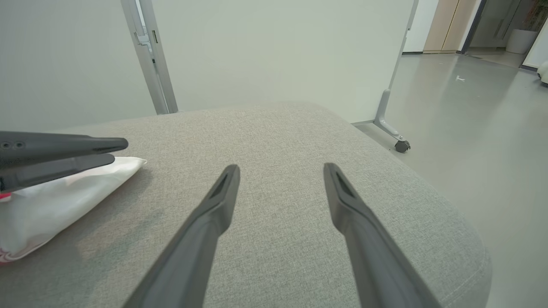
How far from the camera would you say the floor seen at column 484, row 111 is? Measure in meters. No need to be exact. Depth: 1.57 m.
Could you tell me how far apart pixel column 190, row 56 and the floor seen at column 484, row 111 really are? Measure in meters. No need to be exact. 2.10 m or so.
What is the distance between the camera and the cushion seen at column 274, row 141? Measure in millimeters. I'd estimate 354 mm.
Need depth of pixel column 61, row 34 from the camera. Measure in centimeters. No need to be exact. Around 54 cm.
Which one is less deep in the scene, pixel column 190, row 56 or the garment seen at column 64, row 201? The garment seen at column 64, row 201 is in front.
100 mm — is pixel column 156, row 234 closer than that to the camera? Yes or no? No
